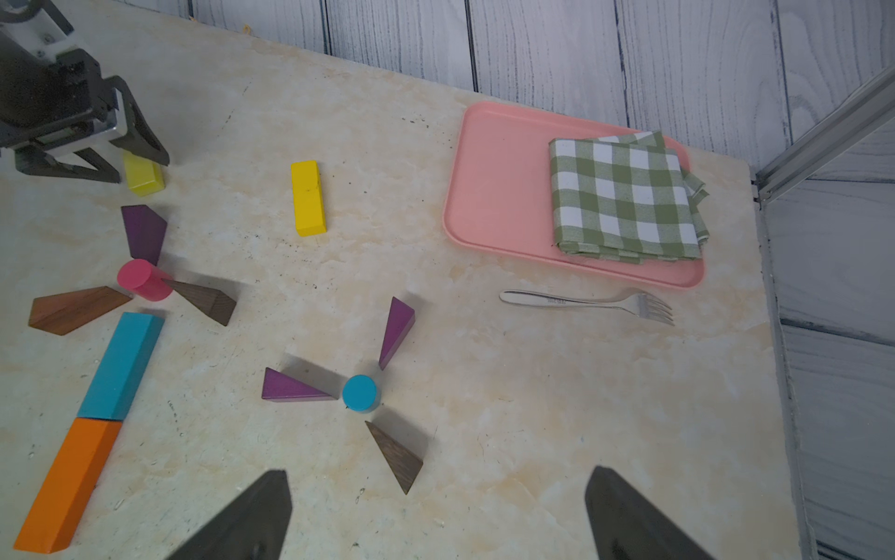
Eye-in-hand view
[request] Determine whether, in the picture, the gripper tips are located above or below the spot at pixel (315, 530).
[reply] In the picture, the gripper tips are above the spot at pixel (315, 530).
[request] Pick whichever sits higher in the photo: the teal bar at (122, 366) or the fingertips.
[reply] The teal bar at (122, 366) is higher in the photo.
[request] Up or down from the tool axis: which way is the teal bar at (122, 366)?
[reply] In the gripper frame, pointing straight at the teal bar at (122, 366) requires the gripper to move down.
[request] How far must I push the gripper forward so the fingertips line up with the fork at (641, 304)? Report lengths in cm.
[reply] Approx. 24.1 centimeters.
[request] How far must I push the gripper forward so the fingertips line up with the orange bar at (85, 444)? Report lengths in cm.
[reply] Approx. 11.6 centimeters.
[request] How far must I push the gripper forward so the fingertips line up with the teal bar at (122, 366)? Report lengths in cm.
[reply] Approx. 16.2 centimeters.
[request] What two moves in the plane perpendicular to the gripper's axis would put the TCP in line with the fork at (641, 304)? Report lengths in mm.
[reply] To line the gripper up with the fork at (641, 304) in its own frame, it should move 215 millimeters to the right and 70 millimeters down.
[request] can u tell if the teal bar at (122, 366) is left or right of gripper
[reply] Left, I think.
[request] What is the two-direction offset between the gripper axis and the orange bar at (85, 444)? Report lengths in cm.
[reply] The gripper should go 29.7 centimeters to the left and 12.9 centimeters down.
